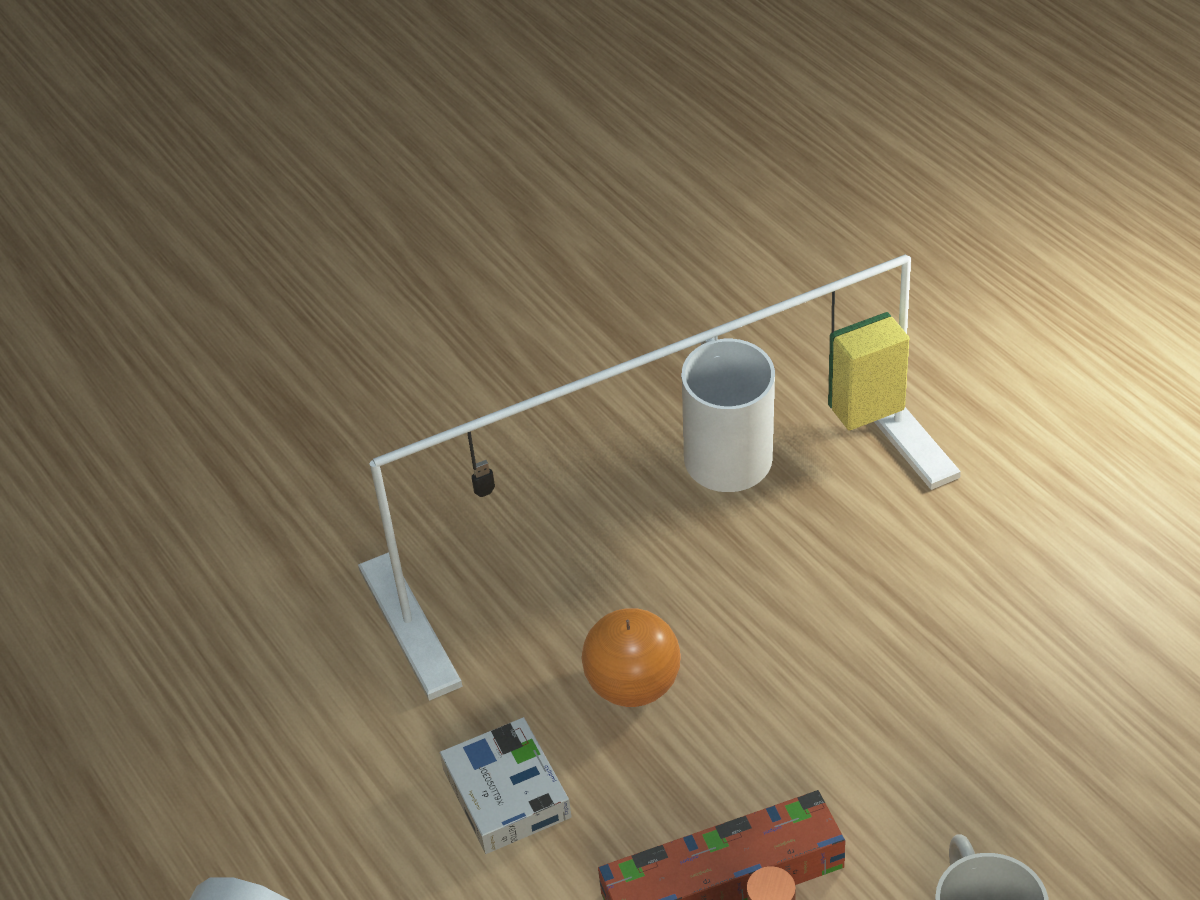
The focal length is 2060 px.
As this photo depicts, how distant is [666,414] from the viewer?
1.896 meters

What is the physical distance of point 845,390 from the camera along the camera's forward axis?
5.732 feet

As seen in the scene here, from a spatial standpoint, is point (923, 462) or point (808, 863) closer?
point (808, 863)

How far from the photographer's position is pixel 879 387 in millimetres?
1752

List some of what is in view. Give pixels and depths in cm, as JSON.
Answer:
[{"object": "box", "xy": [732, 855], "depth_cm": 151.9}, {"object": "mug", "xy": [728, 432], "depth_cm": 165.4}]

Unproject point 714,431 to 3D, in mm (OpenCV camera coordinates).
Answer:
(92, -15, 1656)

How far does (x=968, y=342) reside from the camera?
1.935 metres

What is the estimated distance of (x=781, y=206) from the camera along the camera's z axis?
6.863ft

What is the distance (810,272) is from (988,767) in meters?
0.600

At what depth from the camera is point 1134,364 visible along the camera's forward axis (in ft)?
6.233

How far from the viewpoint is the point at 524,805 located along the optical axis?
1.577m

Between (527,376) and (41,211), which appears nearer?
(527,376)

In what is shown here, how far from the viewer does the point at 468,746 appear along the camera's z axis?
5.311 ft

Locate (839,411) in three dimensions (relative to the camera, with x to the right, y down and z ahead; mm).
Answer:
(207, -33, 1777)

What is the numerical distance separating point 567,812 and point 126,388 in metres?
0.667

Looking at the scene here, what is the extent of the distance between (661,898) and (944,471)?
50.7 cm

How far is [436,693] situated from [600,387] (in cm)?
38.0

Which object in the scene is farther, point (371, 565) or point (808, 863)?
point (371, 565)
